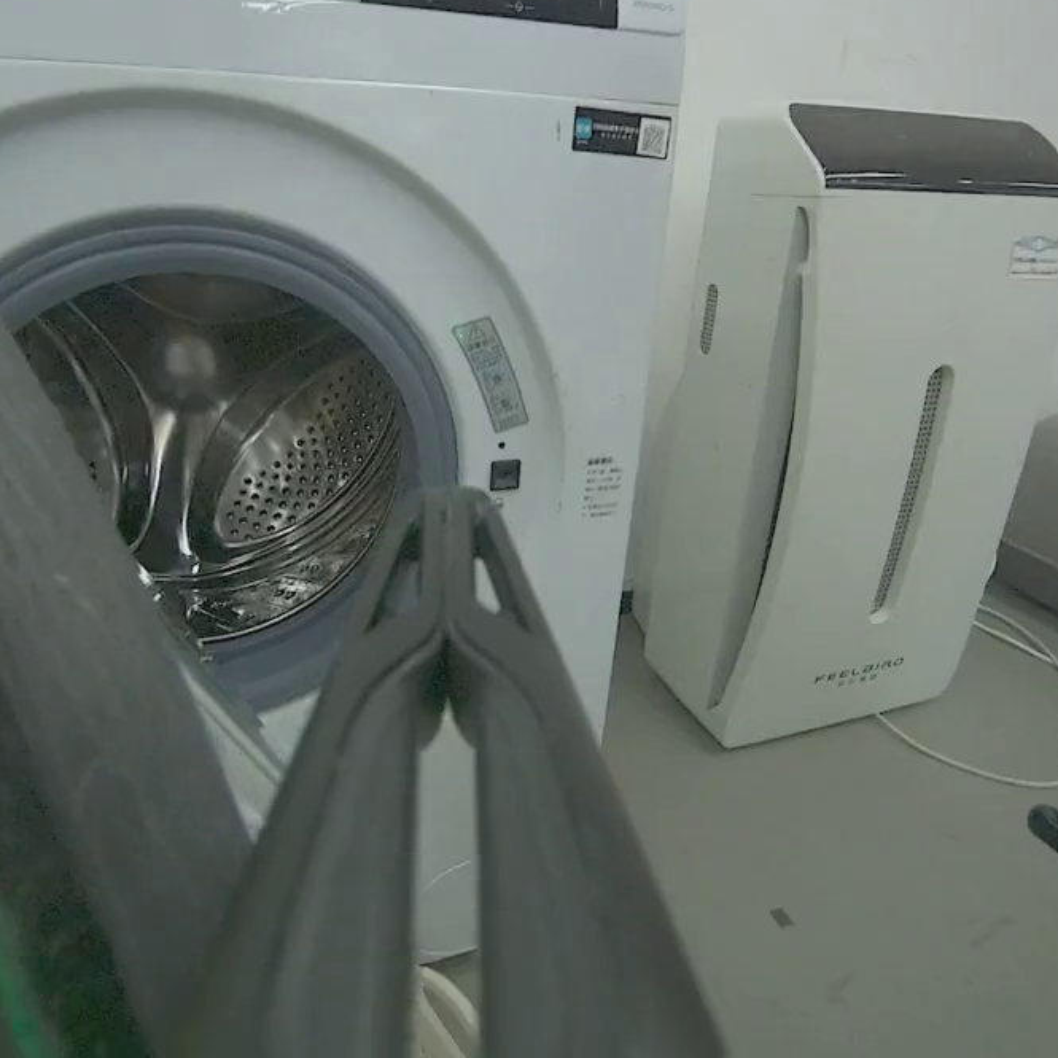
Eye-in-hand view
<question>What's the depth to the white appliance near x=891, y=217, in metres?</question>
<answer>0.725 metres</answer>
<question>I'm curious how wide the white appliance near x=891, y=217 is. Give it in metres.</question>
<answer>0.418 metres</answer>
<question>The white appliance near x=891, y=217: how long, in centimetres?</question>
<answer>74.3 centimetres</answer>
